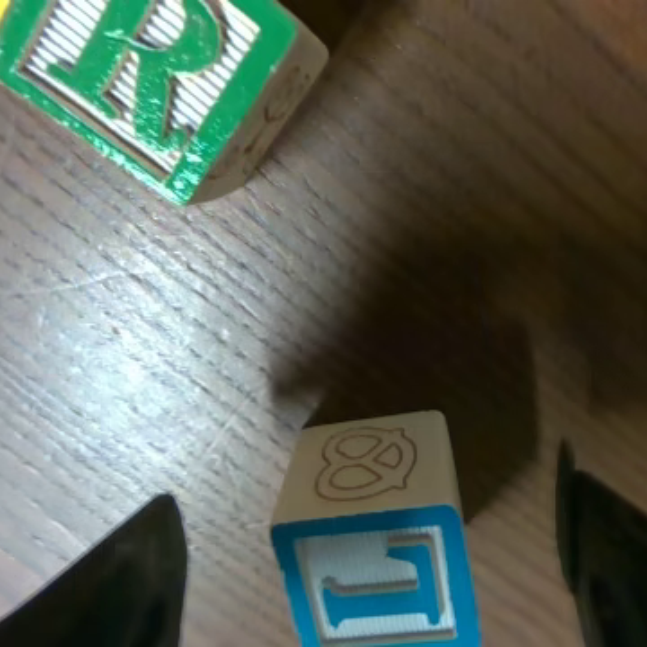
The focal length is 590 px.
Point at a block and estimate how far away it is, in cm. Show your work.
Location: (369, 547)
Endpoints: (277, 553), (462, 525)
Apparent span = sqrt((462 - 277)^2 + (553 - 525)^2) = 187 px
Actual span ≈ 2.9 cm
Depth = focal length * actual span / apparent span = 590 * 2.9 / 187 = 9.1 cm
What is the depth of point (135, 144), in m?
0.074
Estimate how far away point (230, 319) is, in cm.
11.2
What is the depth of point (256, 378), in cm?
11.6
